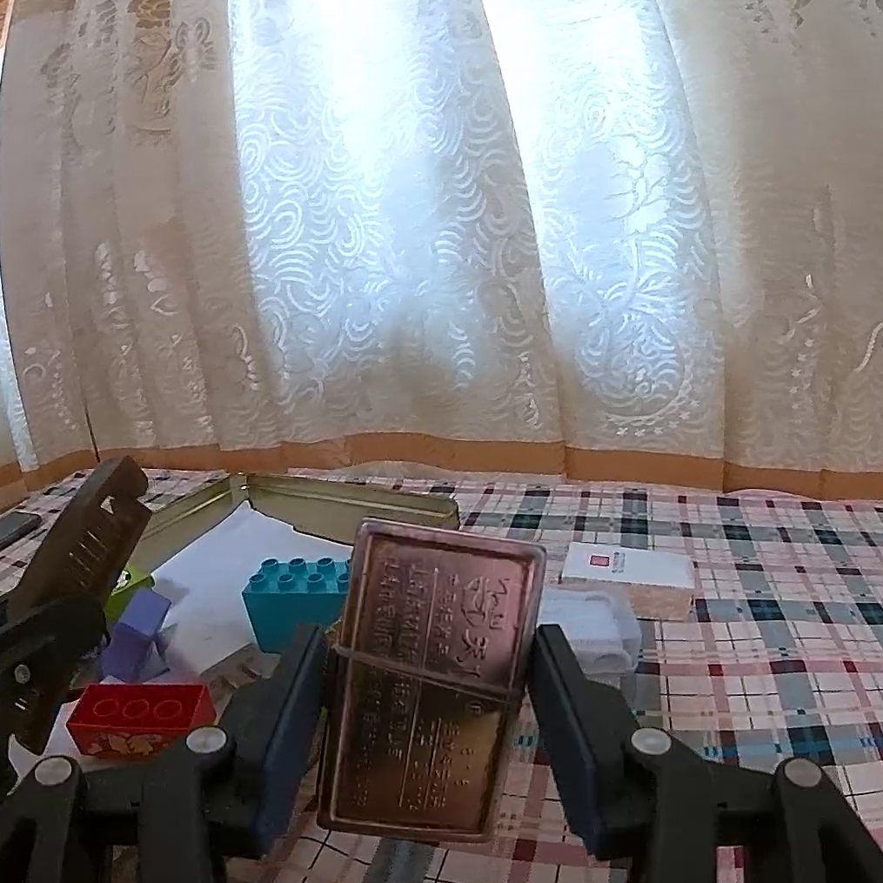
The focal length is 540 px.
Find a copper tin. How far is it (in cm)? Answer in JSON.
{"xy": [444, 605], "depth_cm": 11.3}
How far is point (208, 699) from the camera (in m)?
0.21
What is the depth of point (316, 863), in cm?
15.5
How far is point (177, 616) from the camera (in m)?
0.30
